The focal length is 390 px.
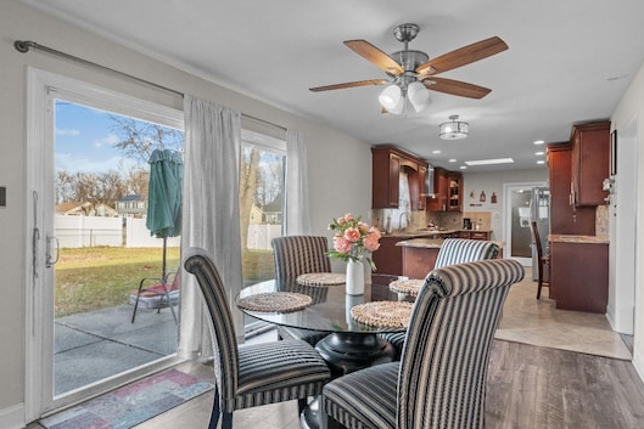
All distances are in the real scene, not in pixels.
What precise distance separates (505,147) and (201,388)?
5.61m

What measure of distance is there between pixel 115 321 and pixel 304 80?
2428mm

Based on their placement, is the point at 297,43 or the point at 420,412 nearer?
the point at 420,412

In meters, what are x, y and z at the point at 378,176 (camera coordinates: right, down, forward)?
(0.90, -0.60, 6.26)

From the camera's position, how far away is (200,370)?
3.07m

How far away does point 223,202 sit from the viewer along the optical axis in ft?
11.1

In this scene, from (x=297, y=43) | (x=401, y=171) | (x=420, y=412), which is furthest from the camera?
(x=401, y=171)

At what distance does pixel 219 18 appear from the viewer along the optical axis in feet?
7.88

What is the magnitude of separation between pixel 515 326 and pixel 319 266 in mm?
2347

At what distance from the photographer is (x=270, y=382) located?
178 centimetres

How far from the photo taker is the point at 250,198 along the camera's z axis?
4043mm

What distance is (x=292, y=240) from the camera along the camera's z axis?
322 cm

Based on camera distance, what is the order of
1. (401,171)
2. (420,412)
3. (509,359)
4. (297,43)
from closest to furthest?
(420,412), (297,43), (509,359), (401,171)

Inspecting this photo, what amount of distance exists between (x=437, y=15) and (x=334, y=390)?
81.3 inches

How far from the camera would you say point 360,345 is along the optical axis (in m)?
2.25

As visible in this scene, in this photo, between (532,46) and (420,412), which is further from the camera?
(532,46)

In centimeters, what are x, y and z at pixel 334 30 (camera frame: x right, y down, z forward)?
(8, -116, 248)

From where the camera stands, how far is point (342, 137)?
5.43 metres

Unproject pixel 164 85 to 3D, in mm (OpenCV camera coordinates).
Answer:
(-1181, -975, 3028)

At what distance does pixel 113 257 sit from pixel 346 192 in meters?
3.28

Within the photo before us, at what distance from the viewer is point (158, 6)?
228cm

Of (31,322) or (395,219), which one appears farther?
(395,219)

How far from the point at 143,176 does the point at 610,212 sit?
4.79m
